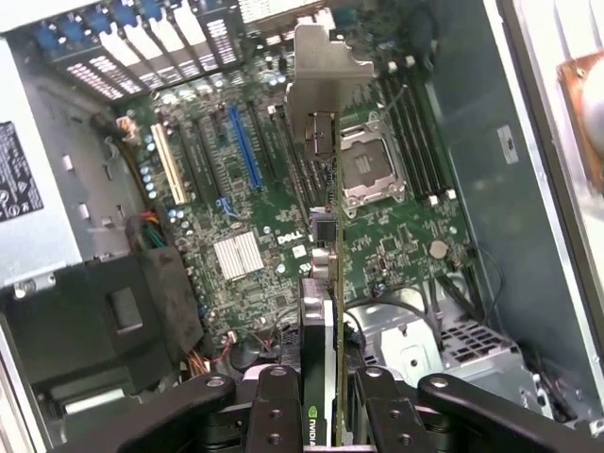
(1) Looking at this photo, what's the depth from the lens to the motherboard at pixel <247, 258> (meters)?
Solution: Approximately 0.397 m.
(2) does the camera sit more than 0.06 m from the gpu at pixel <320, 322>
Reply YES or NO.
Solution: YES
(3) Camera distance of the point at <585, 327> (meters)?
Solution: Somewhere near 0.266 m.
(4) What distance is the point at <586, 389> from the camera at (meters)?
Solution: About 0.286 m from the camera.
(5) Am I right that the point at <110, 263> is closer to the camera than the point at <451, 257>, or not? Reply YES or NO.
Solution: YES
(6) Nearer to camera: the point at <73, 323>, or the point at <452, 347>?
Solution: The point at <73, 323> sits closer.
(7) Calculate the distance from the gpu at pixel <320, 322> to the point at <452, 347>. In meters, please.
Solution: About 0.301 m, straight-line.
